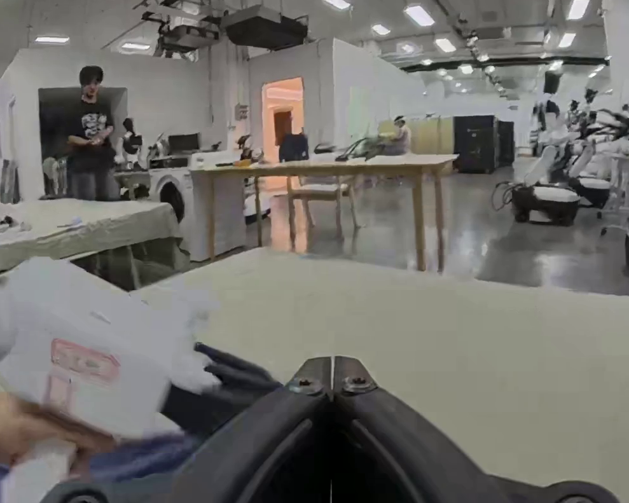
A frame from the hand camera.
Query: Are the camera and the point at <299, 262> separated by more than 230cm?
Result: No
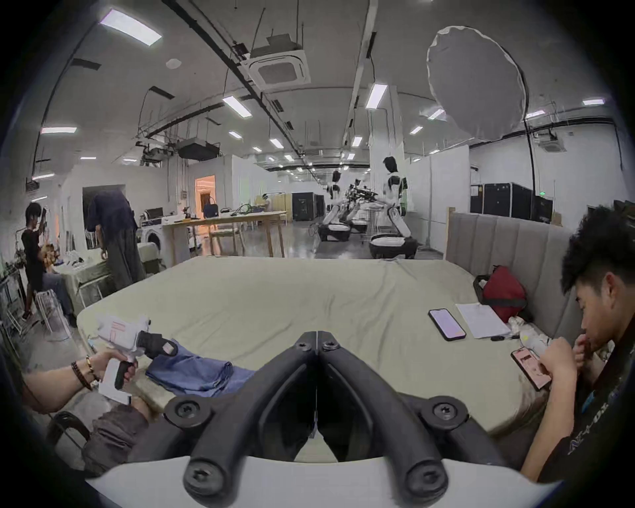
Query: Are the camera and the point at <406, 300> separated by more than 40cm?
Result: Yes
